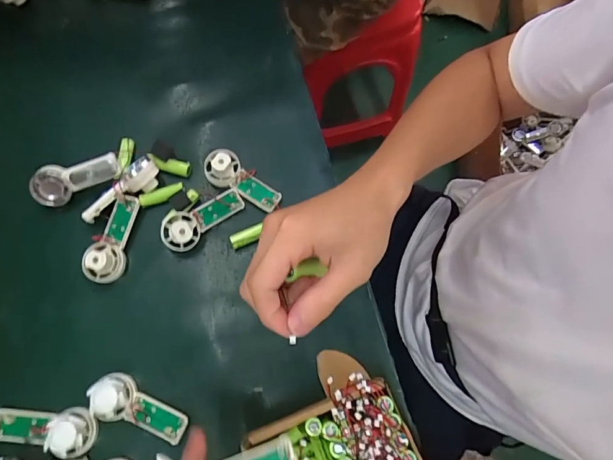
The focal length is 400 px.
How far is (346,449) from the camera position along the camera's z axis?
332 millimetres

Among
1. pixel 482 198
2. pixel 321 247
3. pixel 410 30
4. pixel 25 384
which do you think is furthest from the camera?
pixel 410 30

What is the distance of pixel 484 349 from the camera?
1.277 feet

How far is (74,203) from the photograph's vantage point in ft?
1.390

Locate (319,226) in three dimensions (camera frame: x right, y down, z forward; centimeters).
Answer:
(0.8, -0.2, 25.2)

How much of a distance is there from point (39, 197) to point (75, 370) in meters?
0.185

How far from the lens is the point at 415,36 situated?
89.8 cm

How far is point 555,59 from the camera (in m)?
0.318

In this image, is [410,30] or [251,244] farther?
[410,30]

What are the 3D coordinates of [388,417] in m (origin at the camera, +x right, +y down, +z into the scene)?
(0.069, 0.158, 0.342)

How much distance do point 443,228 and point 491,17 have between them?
1186 mm

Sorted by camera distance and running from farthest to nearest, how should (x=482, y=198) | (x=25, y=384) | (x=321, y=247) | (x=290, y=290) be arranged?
(x=482, y=198) > (x=25, y=384) > (x=290, y=290) > (x=321, y=247)

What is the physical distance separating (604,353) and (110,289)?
43.3 centimetres

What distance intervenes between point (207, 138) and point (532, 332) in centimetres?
37.9

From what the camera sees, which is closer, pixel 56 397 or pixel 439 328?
pixel 56 397

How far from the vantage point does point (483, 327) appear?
1.279ft

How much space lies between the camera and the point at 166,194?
43.6 centimetres

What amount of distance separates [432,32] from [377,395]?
1.310m

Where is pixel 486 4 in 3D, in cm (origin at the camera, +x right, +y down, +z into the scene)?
(59.5, -75.1, 136.7)

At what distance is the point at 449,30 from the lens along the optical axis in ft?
4.409

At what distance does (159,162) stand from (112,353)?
0.687ft

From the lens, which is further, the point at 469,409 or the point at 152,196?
the point at 469,409

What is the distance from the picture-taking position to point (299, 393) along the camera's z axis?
40.5 cm
